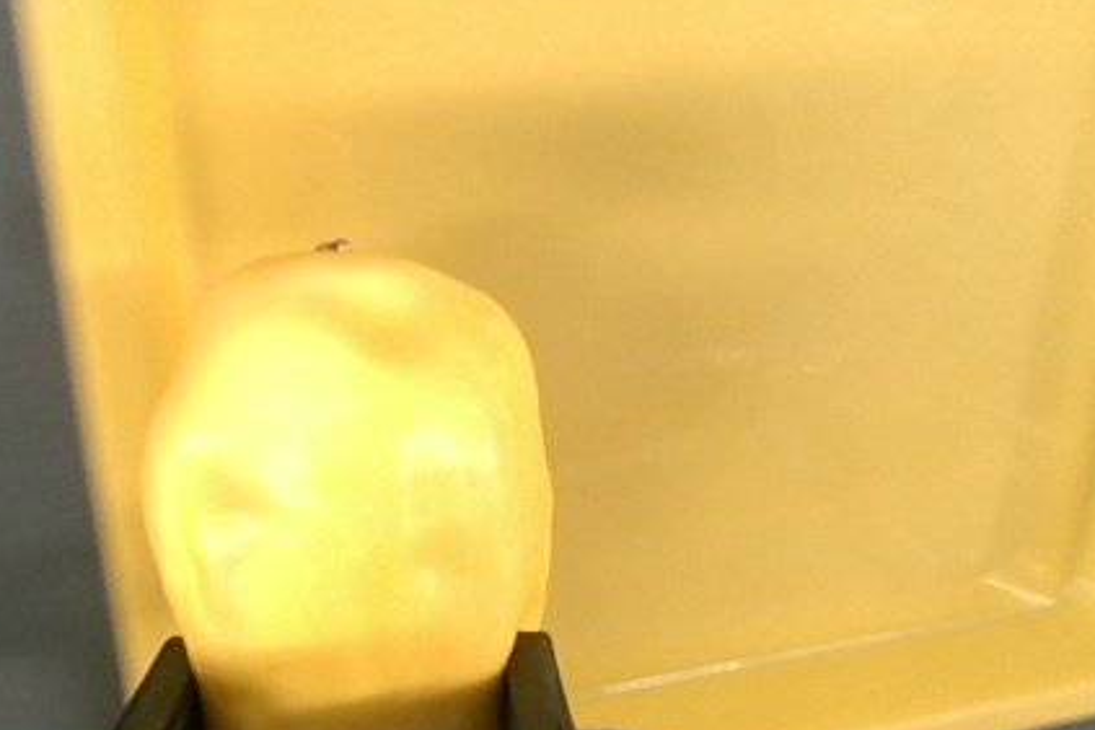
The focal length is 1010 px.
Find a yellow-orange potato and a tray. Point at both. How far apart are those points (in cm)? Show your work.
Yellow-orange potato: at (348, 511), depth ≈ 12.5 cm
Tray: at (81, 110), depth ≈ 19.7 cm
Gap across the image ≈ 8.9 cm
Depth gap = 19.7 - 12.5 = 7.2 cm
Distance = √(gap across the image² + depth gap²) = √(8.9² + 7.2²) = 11.4 cm
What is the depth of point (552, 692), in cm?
13.9
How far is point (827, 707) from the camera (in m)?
0.306
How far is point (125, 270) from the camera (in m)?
0.212
